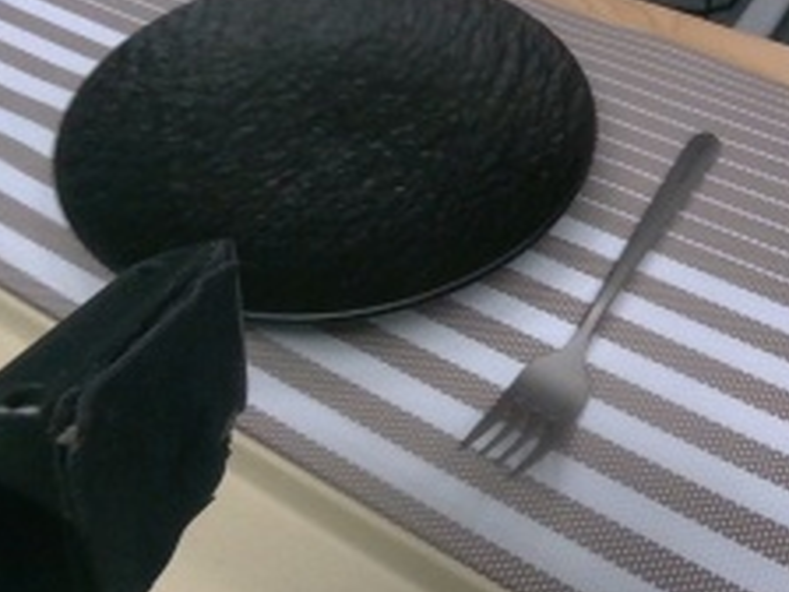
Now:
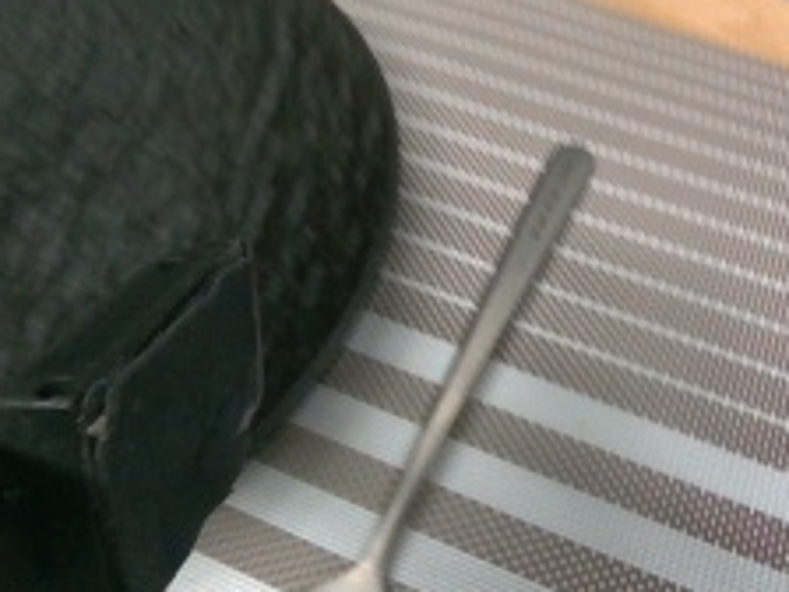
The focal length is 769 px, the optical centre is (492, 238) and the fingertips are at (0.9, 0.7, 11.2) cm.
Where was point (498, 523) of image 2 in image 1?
[654, 340]
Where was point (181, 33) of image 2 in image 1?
[442, 36]
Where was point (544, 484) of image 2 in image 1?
[688, 323]
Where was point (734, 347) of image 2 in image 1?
out of view
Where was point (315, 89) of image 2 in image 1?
[536, 77]
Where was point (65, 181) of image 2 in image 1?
[362, 117]
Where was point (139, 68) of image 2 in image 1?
[413, 53]
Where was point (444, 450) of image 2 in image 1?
[619, 296]
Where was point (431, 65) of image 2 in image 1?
[601, 79]
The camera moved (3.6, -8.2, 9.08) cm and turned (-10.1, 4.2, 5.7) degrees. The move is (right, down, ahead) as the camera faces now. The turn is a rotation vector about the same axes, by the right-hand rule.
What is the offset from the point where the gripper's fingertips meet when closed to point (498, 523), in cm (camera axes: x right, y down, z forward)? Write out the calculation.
Same point in image 1: (654, 340)
Lens distortion: small
With the camera's turn undone = (654, 340) rotated by (10.1, -4.2, -5.7) degrees = (598, 190)
Parallax in y = 190 - 523 = -333 px
Pixels from centre = 190 - 238 = -48 px
Depth = (focal length · move down - pixels from centre · move ahead) / parallax = (769 · (-8.2) - (-48) · 9.08) / (-333) = (-6305.8 - (-435.84)) / (-333) = -5869.96 / (-333) = 17.6 cm
Right of the camera = (x - centre x) · depth / focal length = (498 - 492) · 17.6 / 769 = 0.1 cm
Down from the camera = (y - centre y) · depth / focal length = (523 - 238) · 17.6 / 769 = 6.5 cm
From the fingertips = (right, down, depth) - fingertips = (0.1, 6.5, 17.6) - (0.9, 0.7, 11.2) = (-0.8, 5.8, 6.4) cm
Between the fingers? no
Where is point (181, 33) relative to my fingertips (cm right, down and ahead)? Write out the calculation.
Same point in image 1: (442, 36)
Lens distortion: small
With the camera's turn undone = (442, 36) rotated by (10.1, -4.2, -5.7) degrees = (351, -110)
Parallax in x = 351 - 181 = 170 px
Pixels from centre = 351 - 492 = -141 px
Depth = (focal length · move right - pixels from centre · move ahead) / parallax = (769 · 3.6 - (-141) · 9.08) / 170 = (2768.4 - (-1280.28)) / 170 = 4048.68 / 170 = 23.8 cm
Right of the camera = (x - centre x) · depth / focal length = (181 - 492) · 23.8 / 769 = -9.6 cm
Down from the camera = (y - centre y) · depth / focal length = (33 - 238) · 23.8 / 769 = -6.3 cm
From the fingertips = (right, down, depth) - fingertips = (-9.6, -6.3, 23.8) - (0.9, 0.7, 11.2) = (-10.5, -7.0, 12.6) cm
Between the fingers? no
